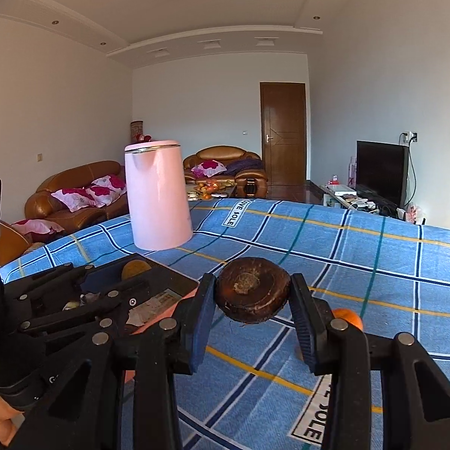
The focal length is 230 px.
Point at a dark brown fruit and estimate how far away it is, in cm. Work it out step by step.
Location: (253, 287)
Edges: (218, 281), (286, 299)
Apparent span = sqrt((286 - 218)**2 + (299 - 281)**2) = 70 px
Physical span ~ 3.3 cm
Depth = focal length * physical span / apparent span = 230 * 3.3 / 70 = 10.8 cm
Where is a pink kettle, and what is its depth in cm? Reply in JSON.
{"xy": [159, 209], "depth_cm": 42.4}
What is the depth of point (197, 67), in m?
3.66
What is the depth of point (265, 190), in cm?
339.7
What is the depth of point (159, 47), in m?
2.93
